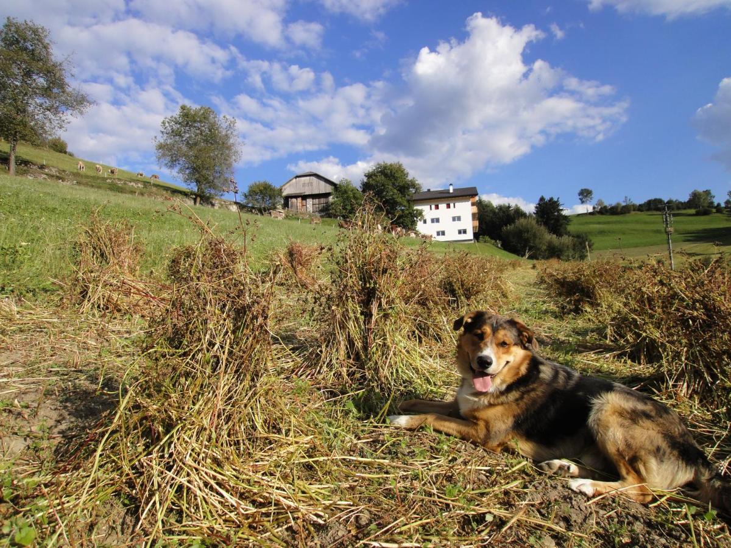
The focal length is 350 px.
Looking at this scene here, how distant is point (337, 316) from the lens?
15.1ft

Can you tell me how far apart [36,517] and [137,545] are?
1.94ft

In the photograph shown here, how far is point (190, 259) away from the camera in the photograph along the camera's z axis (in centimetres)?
328

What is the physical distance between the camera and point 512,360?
11.6ft

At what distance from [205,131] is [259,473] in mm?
57170

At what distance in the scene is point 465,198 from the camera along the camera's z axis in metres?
76.8

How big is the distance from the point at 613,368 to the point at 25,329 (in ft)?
29.5

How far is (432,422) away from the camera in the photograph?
354 cm

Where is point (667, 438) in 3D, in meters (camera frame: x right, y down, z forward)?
(2.41, 1.31, 2.81)

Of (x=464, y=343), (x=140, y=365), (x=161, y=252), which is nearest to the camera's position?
(x=140, y=365)

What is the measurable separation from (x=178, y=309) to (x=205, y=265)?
46 centimetres

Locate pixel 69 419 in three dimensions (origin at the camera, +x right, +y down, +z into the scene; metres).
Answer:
(-2.66, 1.31, 3.17)

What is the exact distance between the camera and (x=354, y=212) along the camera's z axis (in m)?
5.46

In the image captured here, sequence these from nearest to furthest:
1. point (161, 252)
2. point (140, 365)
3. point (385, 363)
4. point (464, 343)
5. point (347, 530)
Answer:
1. point (347, 530)
2. point (140, 365)
3. point (464, 343)
4. point (385, 363)
5. point (161, 252)

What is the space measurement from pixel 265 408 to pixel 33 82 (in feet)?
170

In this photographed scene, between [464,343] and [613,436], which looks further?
[464,343]

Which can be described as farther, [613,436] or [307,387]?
[307,387]

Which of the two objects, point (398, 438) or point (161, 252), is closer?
point (398, 438)

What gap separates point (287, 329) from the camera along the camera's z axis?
21.0ft

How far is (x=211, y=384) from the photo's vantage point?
8.86 ft

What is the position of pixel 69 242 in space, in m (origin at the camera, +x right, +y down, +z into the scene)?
(-6.61, -0.71, 7.89)

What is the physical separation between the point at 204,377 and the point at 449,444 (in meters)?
2.28

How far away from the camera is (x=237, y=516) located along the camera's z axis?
229 centimetres
